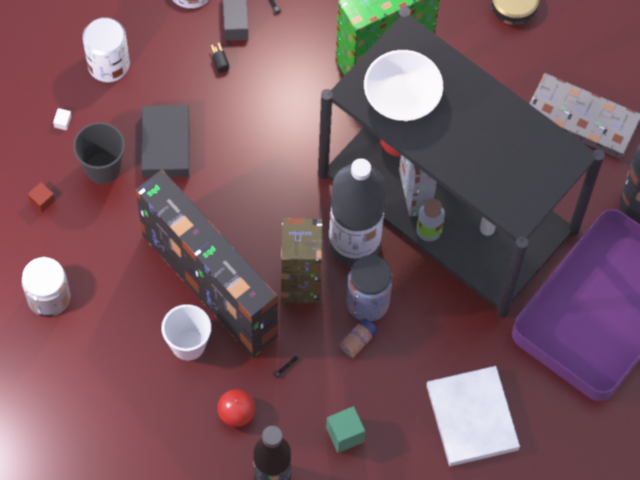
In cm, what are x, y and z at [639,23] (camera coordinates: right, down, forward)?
(57.7, -39.1, 381.3)

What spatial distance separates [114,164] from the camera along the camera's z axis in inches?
141.40

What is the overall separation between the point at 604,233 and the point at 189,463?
0.819 m

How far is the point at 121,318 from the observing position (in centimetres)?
357.3

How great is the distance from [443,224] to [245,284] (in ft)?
1.390

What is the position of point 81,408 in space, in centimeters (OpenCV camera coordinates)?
(-39.6, 28.0, 351.0)

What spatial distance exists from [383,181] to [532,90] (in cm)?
46.9

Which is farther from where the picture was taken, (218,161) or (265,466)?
(218,161)

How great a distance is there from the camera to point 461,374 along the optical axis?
3.524 meters

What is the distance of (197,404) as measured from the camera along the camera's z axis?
3.516m

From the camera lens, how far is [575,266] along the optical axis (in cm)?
362.2

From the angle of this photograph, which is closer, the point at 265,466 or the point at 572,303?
the point at 265,466

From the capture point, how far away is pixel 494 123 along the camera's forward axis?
3.385 metres

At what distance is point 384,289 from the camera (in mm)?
3469

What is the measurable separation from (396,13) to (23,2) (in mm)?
703

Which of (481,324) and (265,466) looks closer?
(265,466)

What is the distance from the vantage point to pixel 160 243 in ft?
11.674
